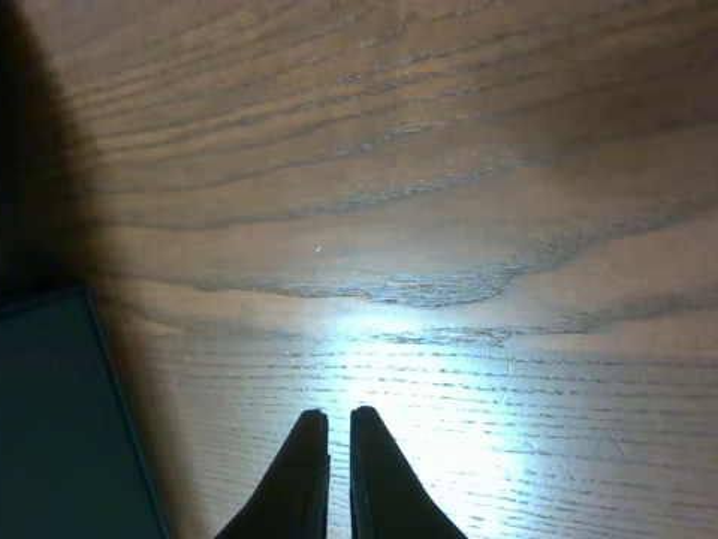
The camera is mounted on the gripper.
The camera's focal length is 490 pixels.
From the lens, the spot at pixel [3, 385] is about 191 mm away.
The distance between the lens and the spot at pixel [234, 385] is 210 mm.
Of the two, the box at pixel [8, 412] and the spot at pixel [676, 256], the farther is the box at pixel [8, 412].
A straight line from the box at pixel [8, 412] to the spot at pixel [159, 243] would be 92 mm long.
